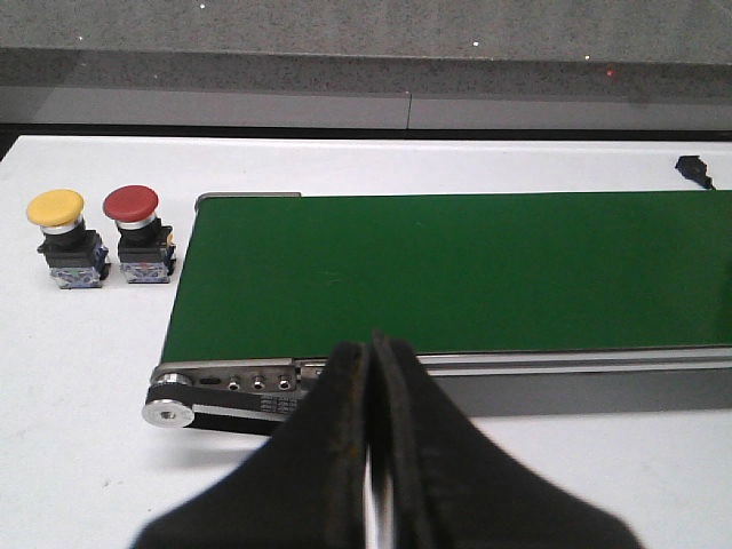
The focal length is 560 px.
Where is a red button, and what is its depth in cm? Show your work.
Pixel: (133, 203)
Endpoints: (103, 203), (157, 203)
Size in pixels = 157 - 103 = 54 px
Physical size ≈ 3.8 cm
Distance from the camera = focal length * physical size / size in pixels = 560 * 3.8 / 54 = 39.4 cm
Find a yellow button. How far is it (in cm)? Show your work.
Pixel: (54, 208)
Endpoints: (28, 208), (81, 208)
Size in pixels = 81 - 28 = 53 px
Physical size ≈ 3.7 cm
Distance from the camera = focal length * physical size / size in pixels = 560 * 3.7 / 53 = 39.1 cm
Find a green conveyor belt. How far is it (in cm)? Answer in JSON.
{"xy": [288, 275], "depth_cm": 37.3}
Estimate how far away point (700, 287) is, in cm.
37.6
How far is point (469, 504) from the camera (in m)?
0.06
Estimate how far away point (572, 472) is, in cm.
35.2
